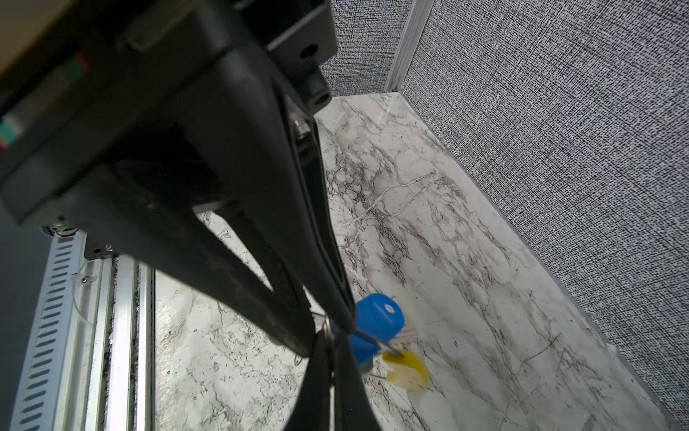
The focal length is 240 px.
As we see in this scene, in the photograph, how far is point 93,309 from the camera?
1.104 feet

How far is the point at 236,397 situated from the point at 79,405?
17.6 centimetres

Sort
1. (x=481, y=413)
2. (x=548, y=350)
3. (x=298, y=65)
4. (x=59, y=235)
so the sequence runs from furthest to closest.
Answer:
(x=548, y=350)
(x=59, y=235)
(x=481, y=413)
(x=298, y=65)

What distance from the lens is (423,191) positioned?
57.4cm

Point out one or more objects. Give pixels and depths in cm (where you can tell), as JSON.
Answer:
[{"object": "yellow sleeve", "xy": [408, 369]}, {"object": "blue key", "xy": [380, 317], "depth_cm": 12.4}, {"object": "metal rail", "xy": [126, 336], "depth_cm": 32.7}]

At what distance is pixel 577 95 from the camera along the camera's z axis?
447mm

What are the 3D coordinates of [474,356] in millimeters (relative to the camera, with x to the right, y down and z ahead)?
(225, 225, 387)

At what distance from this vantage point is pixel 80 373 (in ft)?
0.980

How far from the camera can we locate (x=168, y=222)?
0.192ft

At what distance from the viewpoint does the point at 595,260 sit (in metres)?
0.465

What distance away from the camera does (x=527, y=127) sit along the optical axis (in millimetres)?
528

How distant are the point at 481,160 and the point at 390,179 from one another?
267 mm

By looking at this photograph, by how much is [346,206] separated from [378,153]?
0.617 ft

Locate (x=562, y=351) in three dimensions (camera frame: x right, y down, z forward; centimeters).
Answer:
(39.4, 23.4, 41.5)

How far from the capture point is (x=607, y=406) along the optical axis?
378 millimetres

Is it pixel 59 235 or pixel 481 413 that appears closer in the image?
pixel 481 413

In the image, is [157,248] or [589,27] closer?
[157,248]

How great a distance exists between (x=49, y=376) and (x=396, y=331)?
1.425 feet
